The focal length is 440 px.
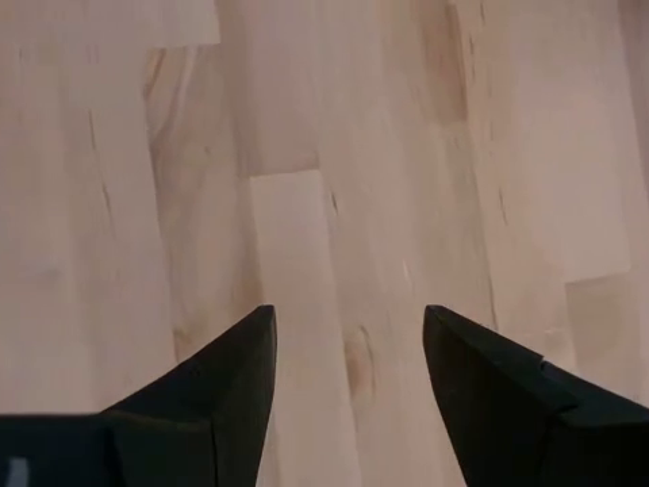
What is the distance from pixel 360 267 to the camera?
0.830ft

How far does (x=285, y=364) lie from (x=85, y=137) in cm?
16.7

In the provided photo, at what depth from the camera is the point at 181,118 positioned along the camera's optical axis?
24.4cm

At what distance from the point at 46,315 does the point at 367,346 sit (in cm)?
17.6

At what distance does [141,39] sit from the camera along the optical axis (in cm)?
24.4

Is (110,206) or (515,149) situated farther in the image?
(515,149)

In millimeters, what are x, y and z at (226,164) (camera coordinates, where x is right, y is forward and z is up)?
(-55, 246, 44)

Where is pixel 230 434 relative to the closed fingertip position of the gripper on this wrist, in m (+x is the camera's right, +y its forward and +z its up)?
(-0.022, -0.046, -0.009)

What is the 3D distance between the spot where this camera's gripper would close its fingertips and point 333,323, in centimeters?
14.3

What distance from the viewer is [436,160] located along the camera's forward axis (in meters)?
0.26

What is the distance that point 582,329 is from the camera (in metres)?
0.27

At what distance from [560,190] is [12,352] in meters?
0.33

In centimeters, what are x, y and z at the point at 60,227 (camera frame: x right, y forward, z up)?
(-14.3, 23.4, 0.8)

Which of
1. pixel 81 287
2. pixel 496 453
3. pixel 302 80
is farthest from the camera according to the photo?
pixel 302 80

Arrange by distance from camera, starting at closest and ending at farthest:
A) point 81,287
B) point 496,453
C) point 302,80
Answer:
point 496,453
point 81,287
point 302,80

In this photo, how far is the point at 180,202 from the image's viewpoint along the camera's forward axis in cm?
24.2

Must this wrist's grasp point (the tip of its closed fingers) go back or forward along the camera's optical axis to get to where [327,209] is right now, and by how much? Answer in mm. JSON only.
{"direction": "forward", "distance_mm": 143}

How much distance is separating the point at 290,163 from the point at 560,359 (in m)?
0.20

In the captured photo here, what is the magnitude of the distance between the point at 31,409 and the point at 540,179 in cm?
31.8

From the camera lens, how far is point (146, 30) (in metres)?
0.24

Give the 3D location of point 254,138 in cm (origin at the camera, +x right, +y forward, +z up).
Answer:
(-4.0, 24.9, 5.9)

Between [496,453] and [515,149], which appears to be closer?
[496,453]

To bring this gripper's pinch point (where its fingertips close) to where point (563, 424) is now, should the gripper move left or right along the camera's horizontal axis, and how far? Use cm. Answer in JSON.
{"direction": "right", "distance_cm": 2.3}

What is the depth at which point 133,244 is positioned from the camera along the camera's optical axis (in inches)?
9.37

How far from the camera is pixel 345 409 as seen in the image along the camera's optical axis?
249mm

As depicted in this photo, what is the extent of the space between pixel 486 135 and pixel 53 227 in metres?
0.25
